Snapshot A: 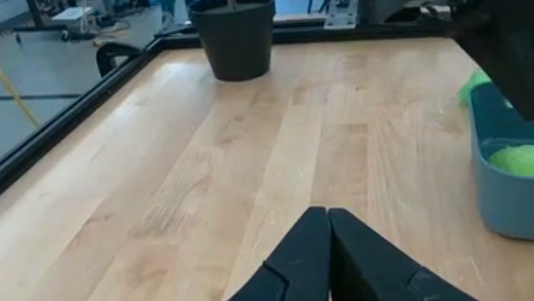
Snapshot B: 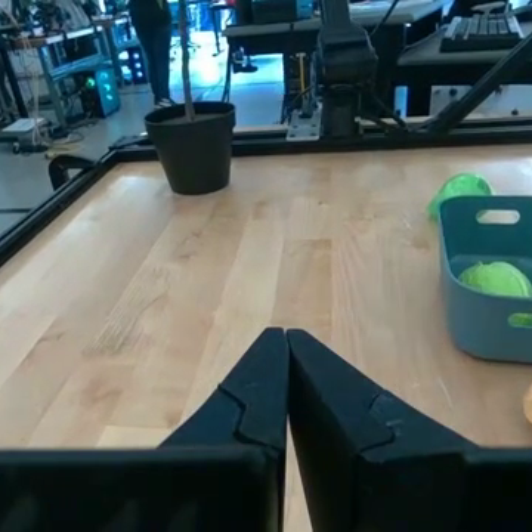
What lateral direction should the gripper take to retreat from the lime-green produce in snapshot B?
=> left
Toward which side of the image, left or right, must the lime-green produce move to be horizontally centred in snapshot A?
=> left
